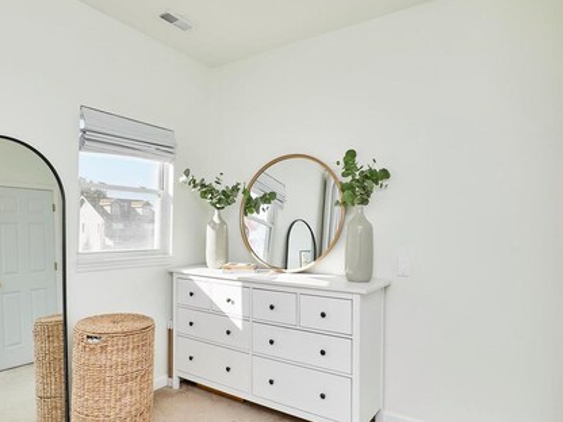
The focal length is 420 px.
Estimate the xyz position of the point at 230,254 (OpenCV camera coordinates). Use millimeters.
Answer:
(-418, 358, 3376)

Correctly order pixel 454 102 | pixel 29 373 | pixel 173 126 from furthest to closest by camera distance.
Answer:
pixel 173 126, pixel 454 102, pixel 29 373

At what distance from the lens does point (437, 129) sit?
2.61 meters

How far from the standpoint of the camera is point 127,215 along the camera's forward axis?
297 centimetres

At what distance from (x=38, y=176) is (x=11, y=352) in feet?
3.22

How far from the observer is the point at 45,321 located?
227 cm

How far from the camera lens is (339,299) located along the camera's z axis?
237 centimetres

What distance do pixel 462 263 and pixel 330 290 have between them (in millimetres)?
772

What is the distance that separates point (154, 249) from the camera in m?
3.16

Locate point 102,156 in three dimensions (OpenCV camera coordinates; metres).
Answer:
(-1.22, -0.37, 2.77)

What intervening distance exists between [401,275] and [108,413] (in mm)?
1860

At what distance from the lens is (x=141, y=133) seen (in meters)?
2.95

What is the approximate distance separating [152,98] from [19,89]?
38.5 inches

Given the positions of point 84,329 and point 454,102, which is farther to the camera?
point 454,102

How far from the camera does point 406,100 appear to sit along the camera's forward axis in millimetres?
2715

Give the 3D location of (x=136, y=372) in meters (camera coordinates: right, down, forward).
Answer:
(-0.81, 0.89, 2.23)

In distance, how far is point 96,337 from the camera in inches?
84.4

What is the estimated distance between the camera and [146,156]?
9.82 ft

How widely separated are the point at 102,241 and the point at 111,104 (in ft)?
3.04

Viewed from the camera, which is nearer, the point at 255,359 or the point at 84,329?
the point at 84,329

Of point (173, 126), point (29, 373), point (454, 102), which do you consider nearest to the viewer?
point (29, 373)

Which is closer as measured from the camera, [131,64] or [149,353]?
[149,353]

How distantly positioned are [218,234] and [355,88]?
1.40 meters
